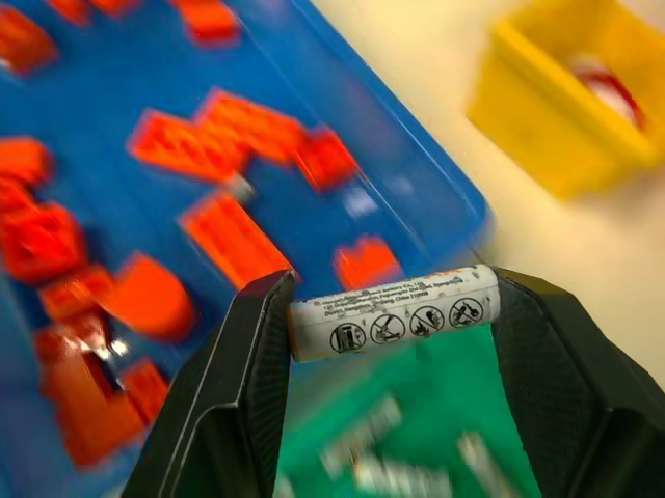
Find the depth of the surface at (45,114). 0.257 meters.
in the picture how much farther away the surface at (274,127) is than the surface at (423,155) 0.046 meters.
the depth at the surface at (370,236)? 0.252 meters.
